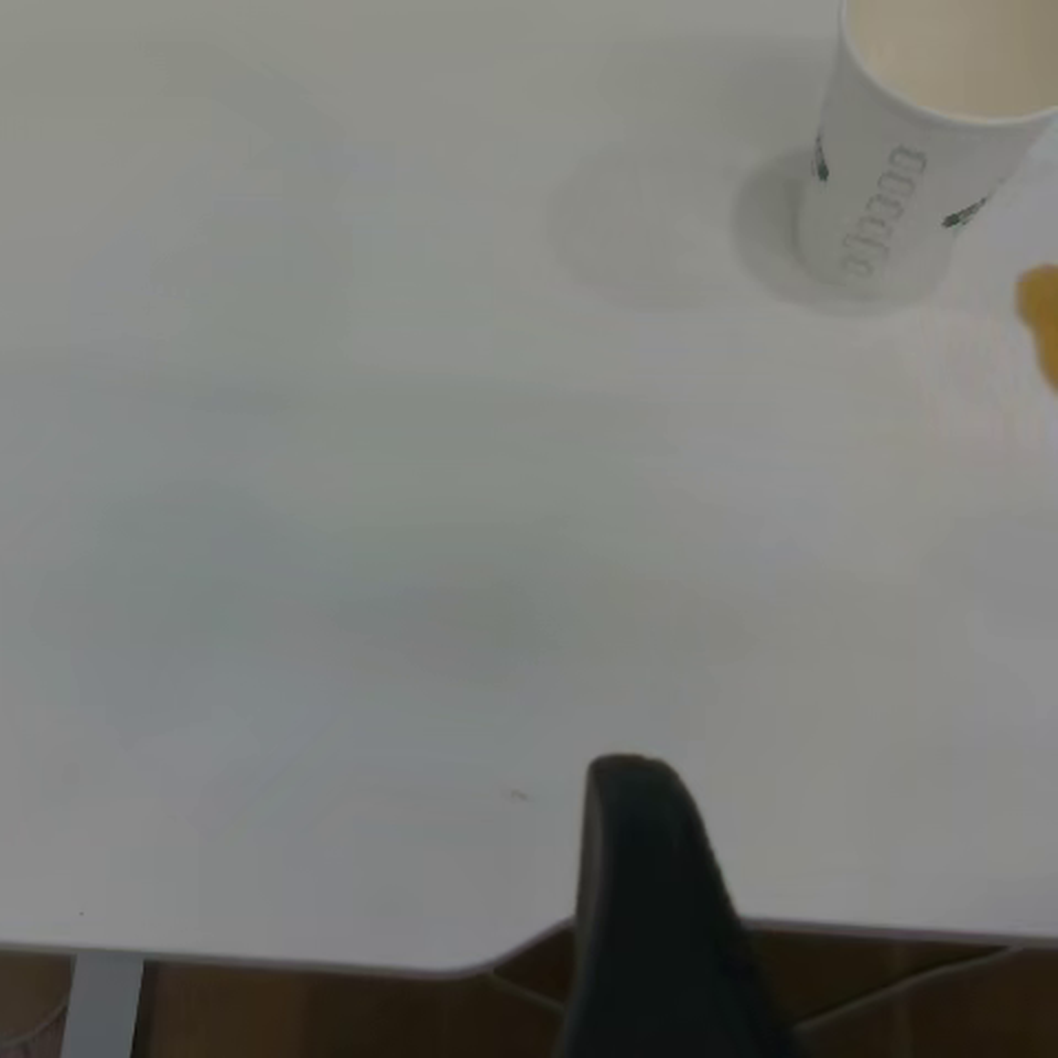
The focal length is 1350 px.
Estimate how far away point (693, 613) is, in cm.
49.3
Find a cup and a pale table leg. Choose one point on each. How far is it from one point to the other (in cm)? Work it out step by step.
Cup: at (909, 155), depth ≈ 46.4 cm
Pale table leg: at (100, 1023), depth ≈ 119.4 cm
Offset across the image ≈ 69.4 cm
Depth offset = 119.4 - 46.4 = 73.0 cm
Distance = √(offset across the image² + depth offset²) = √(69.4² + 73.0²) = 100.7 cm
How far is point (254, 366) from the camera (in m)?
0.543
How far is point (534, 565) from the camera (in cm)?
50.2
